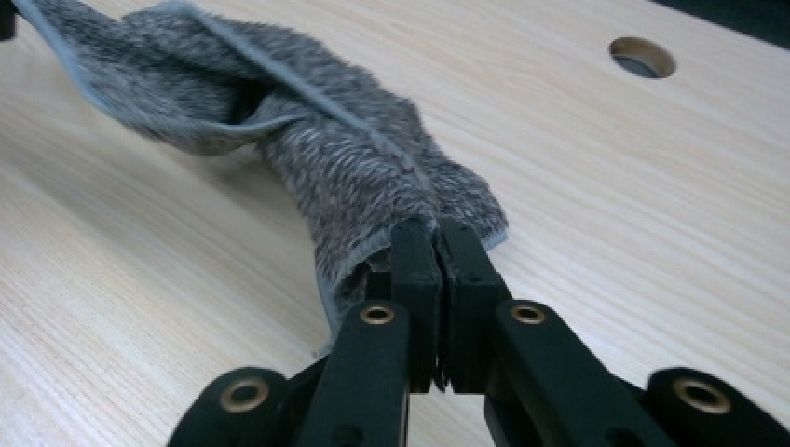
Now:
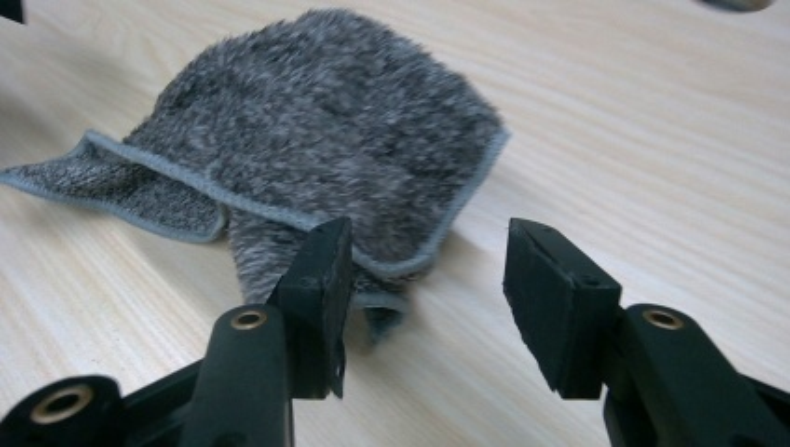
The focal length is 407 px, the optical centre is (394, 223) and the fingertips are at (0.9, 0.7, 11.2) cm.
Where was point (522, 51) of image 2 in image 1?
[471, 104]
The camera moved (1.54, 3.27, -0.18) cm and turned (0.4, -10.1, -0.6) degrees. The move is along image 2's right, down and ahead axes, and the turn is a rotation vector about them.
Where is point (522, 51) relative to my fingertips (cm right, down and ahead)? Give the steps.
In image 1: (471, 104)
Lens distortion: small
Corrected for the turn = (471, 104) rotated by (-0.4, 10.1, 0.6) degrees = (550, 102)
Disparity in y = 102 - 51 = 51 px
Pixels from centre = 102 - 223 = -121 px
Depth = (focal length * move down - pixels from centre * move ahead) / disparity = (407 * 3.27 - (-121) * (-0.18)) / 51 = (1330.89 - 21.78) / 51 = 1309.11 / 51 = 25.7 cm
Right of the camera ≈ 8.2 cm
Down from the camera ≈ -11.0 cm
From the fingertips = (right, down, depth) - fingertips = (8.2, -11.0, 25.7) - (0.9, 0.7, 11.2) = (7.3, -11.7, 14.5) cm
Between the fingers? no
